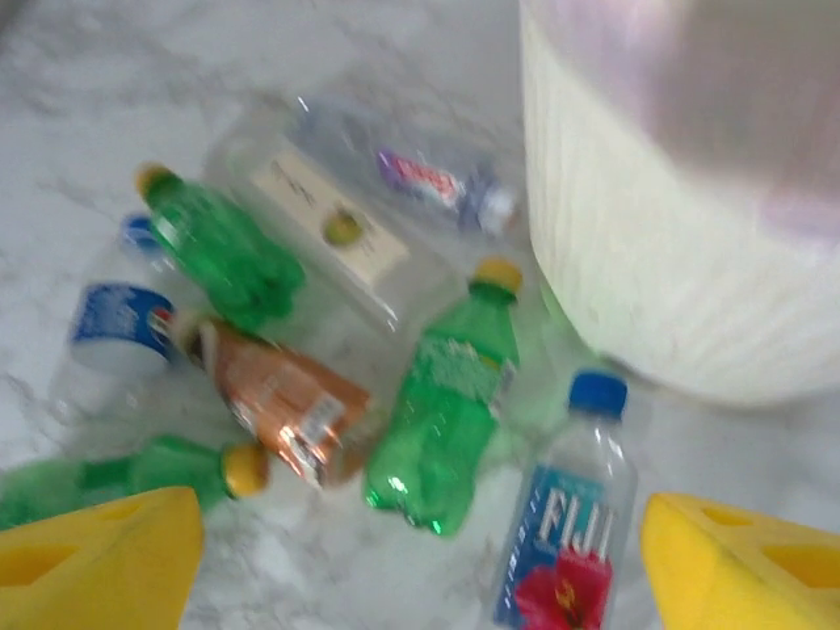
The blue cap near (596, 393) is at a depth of 280 millimetres.
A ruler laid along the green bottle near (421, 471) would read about 157 millimetres.
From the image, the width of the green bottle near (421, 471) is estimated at 52 millimetres.
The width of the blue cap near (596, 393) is 29 millimetres.
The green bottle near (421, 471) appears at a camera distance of 268 millimetres.
